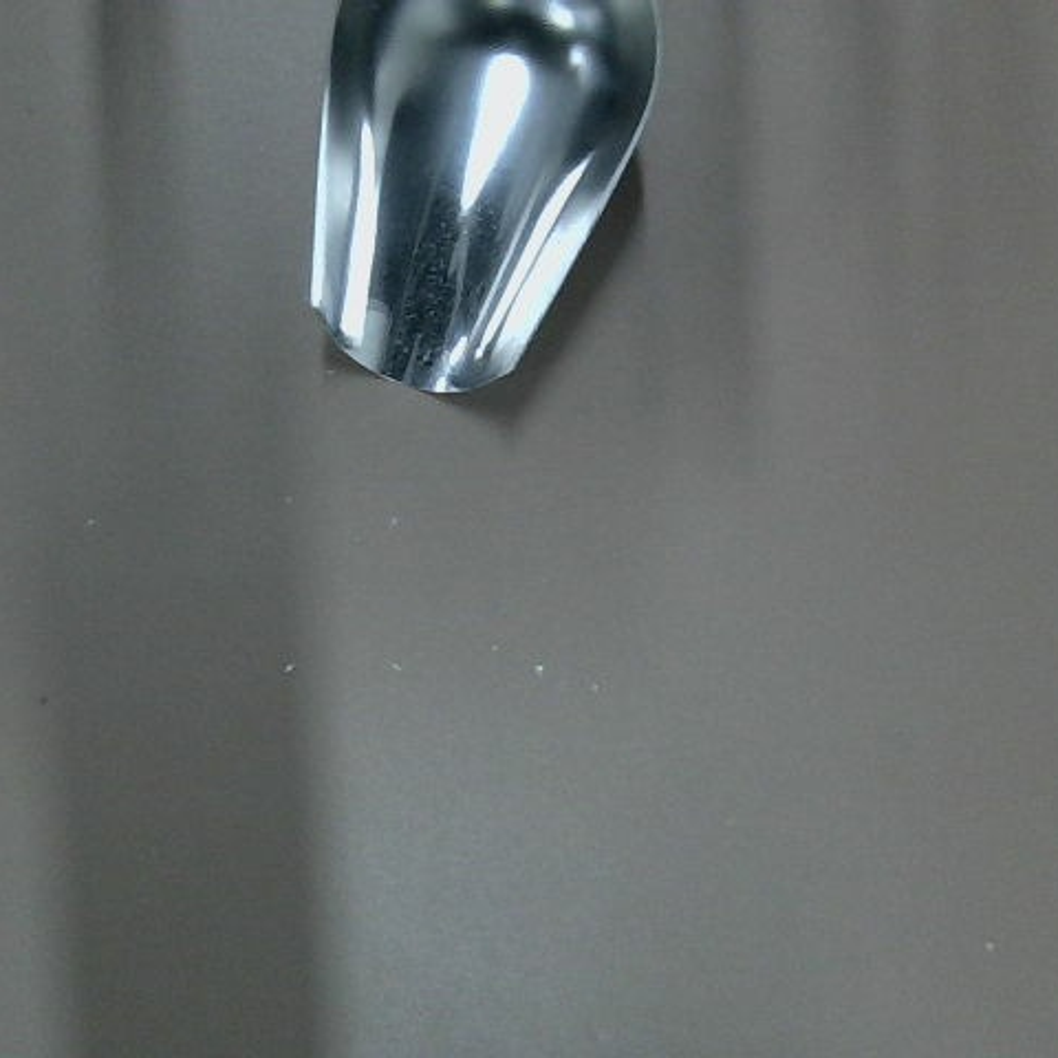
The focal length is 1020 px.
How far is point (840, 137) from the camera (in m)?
0.334
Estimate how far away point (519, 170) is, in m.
0.312
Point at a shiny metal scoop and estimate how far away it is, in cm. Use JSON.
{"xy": [481, 120], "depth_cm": 31.0}
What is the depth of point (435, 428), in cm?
33.8
